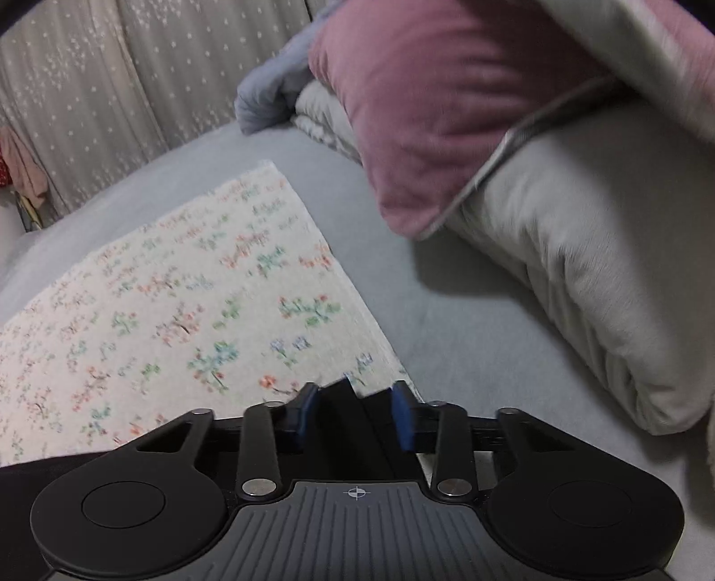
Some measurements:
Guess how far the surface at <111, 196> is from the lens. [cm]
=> 79.1
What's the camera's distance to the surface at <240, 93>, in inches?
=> 26.6
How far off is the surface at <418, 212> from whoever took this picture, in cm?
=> 18.6
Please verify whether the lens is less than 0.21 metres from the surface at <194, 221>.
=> no
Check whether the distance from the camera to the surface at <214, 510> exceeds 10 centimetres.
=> no
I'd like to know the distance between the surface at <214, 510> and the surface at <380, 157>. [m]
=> 0.193
